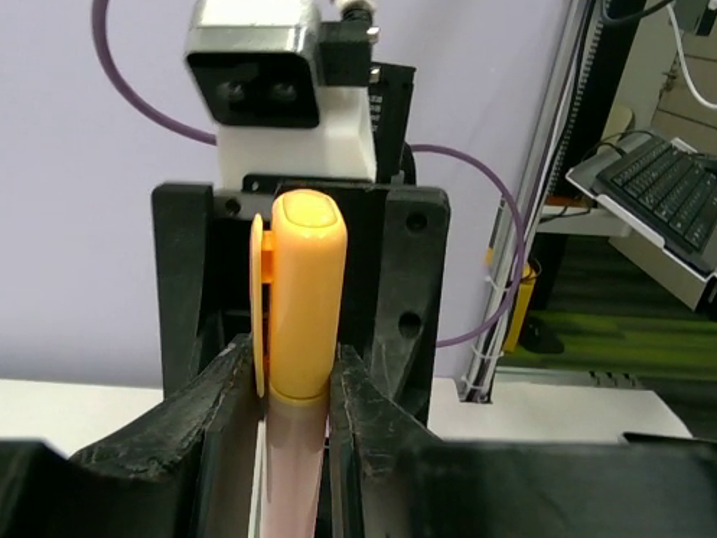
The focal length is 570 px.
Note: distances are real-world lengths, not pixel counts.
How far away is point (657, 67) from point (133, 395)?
3.64 m

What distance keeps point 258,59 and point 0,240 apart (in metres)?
0.68

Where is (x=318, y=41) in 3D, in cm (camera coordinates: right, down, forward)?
(-1.3, -7.1, 17.9)

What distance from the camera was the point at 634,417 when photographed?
0.85 m

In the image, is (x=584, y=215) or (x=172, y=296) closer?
(x=172, y=296)

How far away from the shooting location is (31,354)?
77.2cm

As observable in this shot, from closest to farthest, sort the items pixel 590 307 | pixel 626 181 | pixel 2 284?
pixel 626 181
pixel 2 284
pixel 590 307

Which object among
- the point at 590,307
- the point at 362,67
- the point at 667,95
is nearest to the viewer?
the point at 362,67

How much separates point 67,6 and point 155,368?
0.48 m

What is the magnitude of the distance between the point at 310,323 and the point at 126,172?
63.7 cm

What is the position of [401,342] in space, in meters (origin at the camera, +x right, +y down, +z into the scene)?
(0.014, 0.024, 0.185)

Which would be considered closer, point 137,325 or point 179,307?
point 179,307

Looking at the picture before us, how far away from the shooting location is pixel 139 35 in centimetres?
61.0

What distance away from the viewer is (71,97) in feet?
2.07

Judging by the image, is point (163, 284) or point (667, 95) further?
point (667, 95)

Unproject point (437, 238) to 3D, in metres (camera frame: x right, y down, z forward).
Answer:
(0.025, -0.010, 0.187)

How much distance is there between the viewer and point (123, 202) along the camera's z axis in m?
0.69

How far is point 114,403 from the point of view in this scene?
728 millimetres

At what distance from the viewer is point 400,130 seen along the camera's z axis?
0.27 m

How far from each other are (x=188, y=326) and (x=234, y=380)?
0.271ft

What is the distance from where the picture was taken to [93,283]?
0.73 metres

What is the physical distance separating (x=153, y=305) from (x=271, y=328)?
0.69 meters

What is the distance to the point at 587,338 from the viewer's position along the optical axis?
9.006 ft
